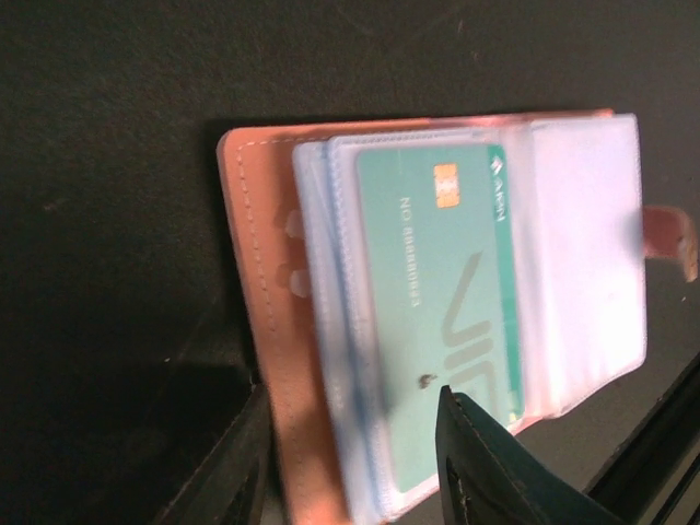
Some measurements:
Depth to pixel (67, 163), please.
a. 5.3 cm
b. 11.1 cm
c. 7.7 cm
c. 7.7 cm

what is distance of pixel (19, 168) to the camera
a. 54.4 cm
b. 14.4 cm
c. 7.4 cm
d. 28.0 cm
c. 7.4 cm

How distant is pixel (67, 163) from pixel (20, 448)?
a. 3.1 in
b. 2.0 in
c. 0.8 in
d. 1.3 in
b. 2.0 in

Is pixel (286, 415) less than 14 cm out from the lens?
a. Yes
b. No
a. Yes

